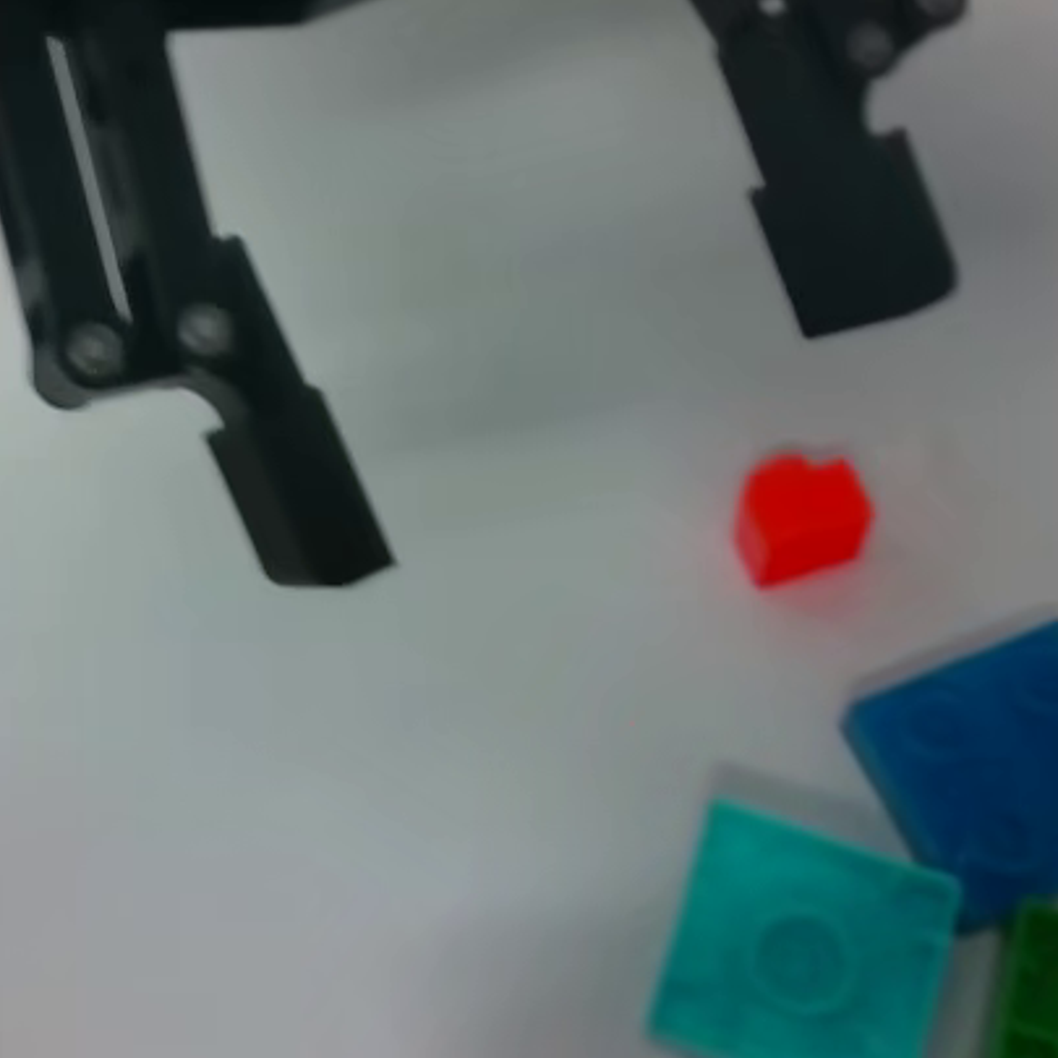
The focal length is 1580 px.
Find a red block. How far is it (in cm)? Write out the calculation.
Position in the image: (808, 515)
Endpoints: (737, 533), (867, 493)
Apparent size = √((867 − 737)² + (533 − 493)²) = 136 px
Physical size ≈ 1.8 cm
Depth = focal length × physical size ÷ apparent size = 1580 × 1.8 ÷ 136 = 20.9 cm
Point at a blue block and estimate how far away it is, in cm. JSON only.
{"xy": [803, 986], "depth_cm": 19.7}
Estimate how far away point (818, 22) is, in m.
0.160
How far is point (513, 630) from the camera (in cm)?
23.3
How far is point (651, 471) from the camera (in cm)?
24.1
